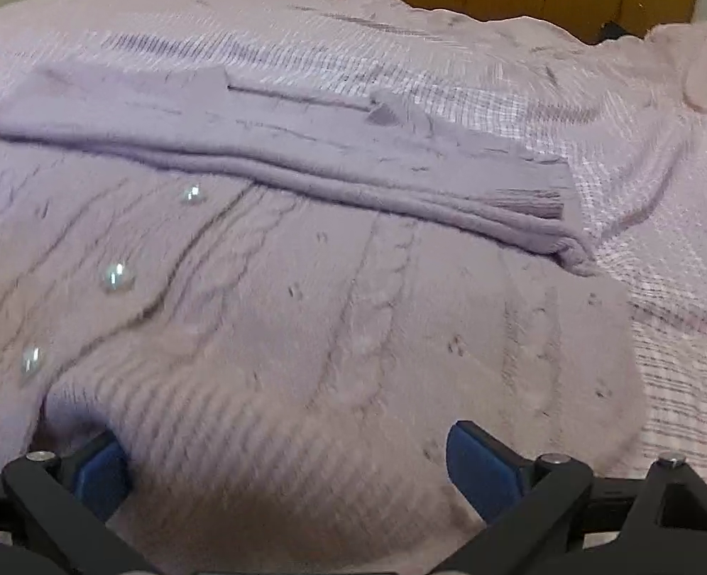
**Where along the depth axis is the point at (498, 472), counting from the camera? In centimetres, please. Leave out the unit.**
10.8

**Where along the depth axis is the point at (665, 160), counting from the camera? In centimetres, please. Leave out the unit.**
51.8

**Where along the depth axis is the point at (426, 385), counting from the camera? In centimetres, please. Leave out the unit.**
20.3

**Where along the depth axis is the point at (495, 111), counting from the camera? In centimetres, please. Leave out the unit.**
54.9

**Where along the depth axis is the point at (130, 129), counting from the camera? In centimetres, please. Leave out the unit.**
34.0

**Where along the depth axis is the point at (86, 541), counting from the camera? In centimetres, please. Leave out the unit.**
6.1

